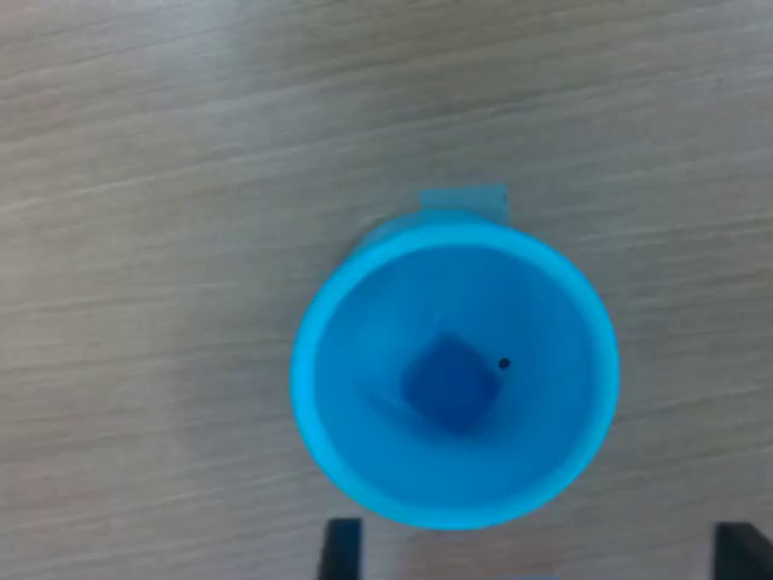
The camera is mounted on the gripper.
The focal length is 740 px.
Q: What distance separates the blue cup seen at x=454, y=371 from the camera? Round it. Spell it out.
A: thirty centimetres
Q: What's the blue cup seen at x=454, y=371's width? Round it. Spell it out.
A: ten centimetres
